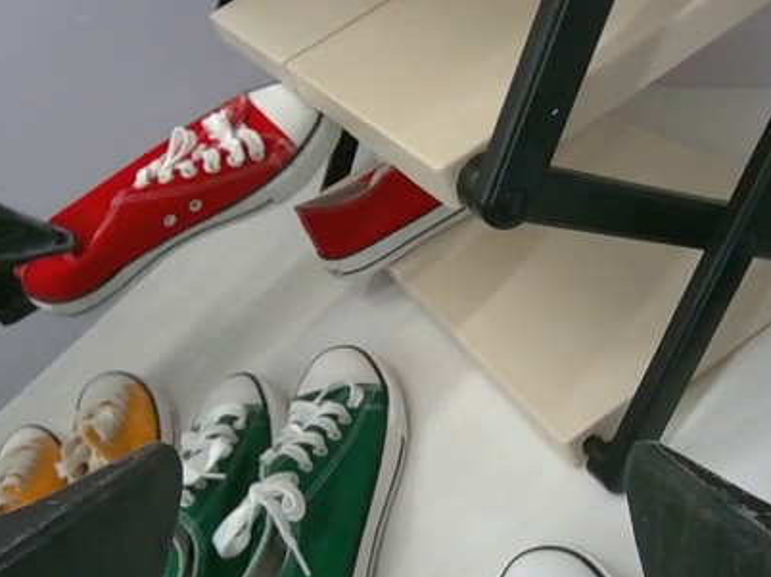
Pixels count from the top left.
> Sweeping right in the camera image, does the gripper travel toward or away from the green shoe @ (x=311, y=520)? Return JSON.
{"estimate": "away from"}
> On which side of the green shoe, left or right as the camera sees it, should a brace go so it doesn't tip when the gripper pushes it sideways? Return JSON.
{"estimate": "left"}
